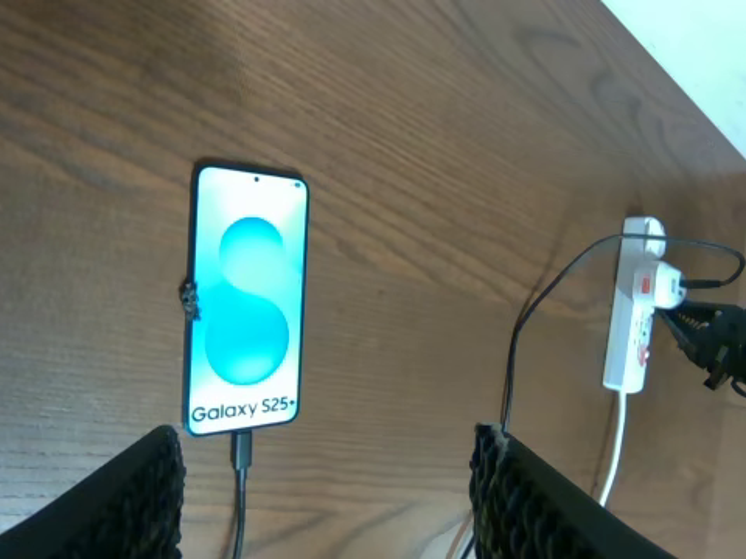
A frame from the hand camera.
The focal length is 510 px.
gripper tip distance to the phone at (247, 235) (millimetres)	221
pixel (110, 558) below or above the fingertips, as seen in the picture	below
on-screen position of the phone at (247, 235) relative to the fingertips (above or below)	above
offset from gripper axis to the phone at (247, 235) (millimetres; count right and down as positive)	(-52, 36)
